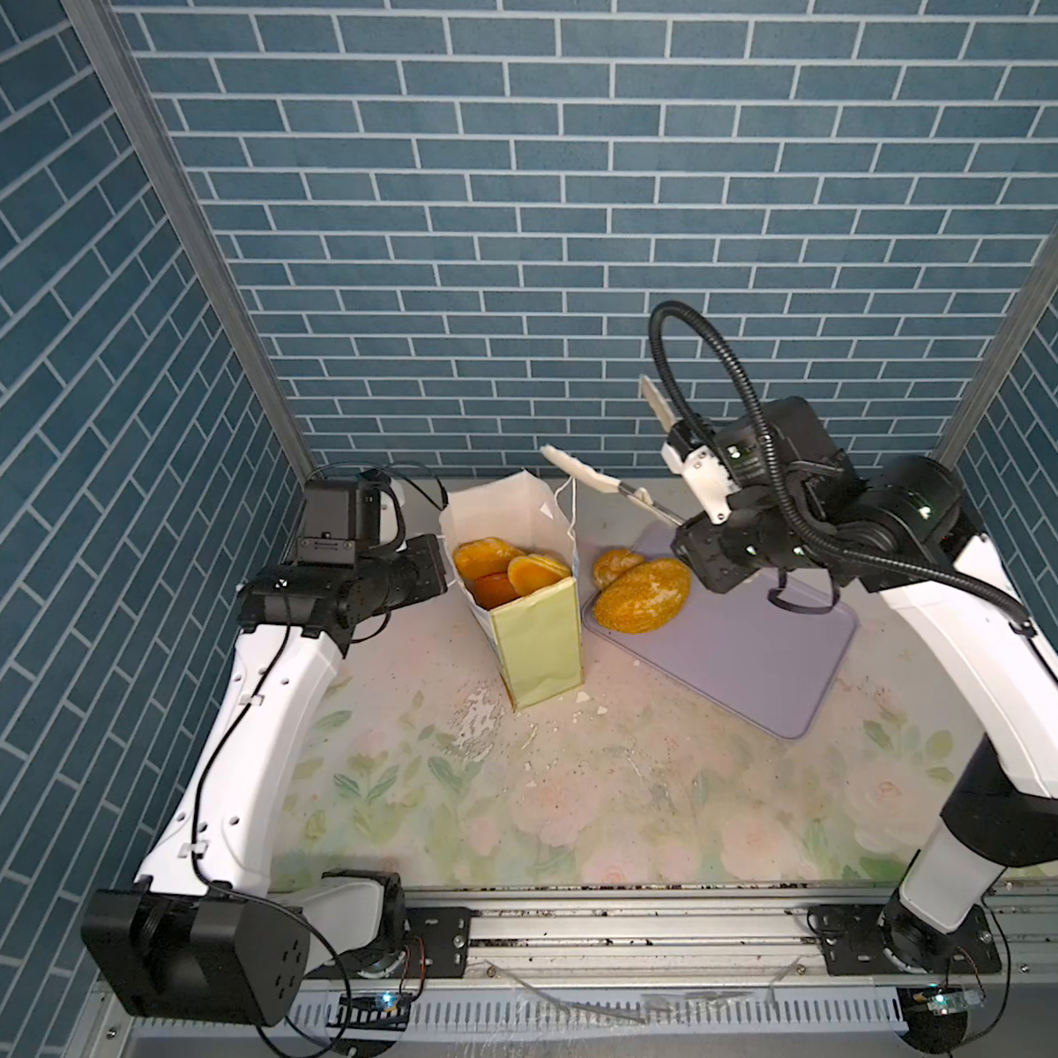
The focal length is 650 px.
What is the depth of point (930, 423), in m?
1.188
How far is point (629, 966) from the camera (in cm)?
74.2
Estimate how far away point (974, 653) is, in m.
0.417
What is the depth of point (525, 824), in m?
0.845
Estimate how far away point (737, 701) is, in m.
0.944
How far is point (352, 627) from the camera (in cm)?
54.0
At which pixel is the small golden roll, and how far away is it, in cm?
(608, 567), 104.4 cm
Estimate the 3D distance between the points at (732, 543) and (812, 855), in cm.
50.5
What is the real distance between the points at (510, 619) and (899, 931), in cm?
51.7
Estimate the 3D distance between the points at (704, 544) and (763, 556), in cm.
5.5
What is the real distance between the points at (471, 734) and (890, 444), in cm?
91.2
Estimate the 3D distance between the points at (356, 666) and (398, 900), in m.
0.403
